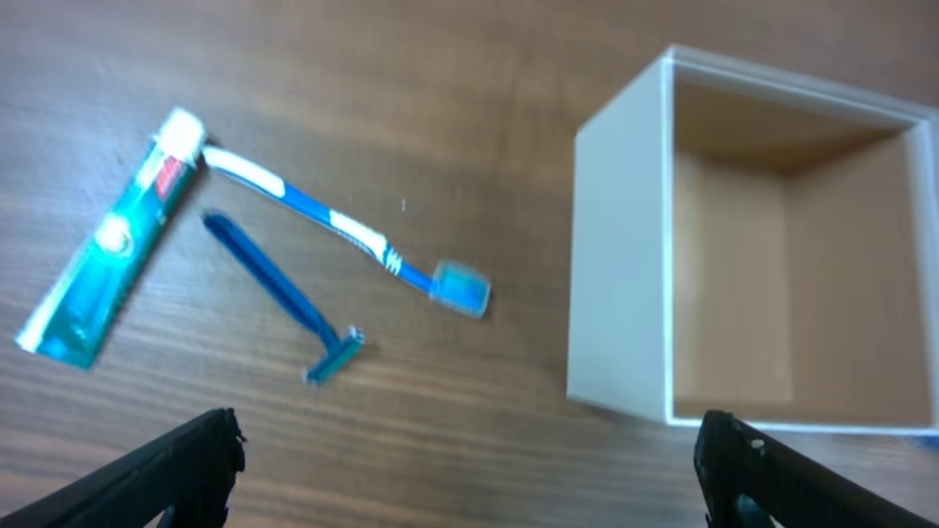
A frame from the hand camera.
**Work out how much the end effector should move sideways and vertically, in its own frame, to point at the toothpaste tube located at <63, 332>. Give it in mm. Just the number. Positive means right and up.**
(-209, -66)

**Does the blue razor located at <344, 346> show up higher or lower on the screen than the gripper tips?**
higher

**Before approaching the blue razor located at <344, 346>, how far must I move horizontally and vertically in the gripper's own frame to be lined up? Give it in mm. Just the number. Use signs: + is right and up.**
(-71, -87)

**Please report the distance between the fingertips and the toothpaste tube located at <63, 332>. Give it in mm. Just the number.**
256

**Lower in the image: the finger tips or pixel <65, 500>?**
pixel <65, 500>

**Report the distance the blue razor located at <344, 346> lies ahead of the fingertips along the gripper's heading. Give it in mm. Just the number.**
150

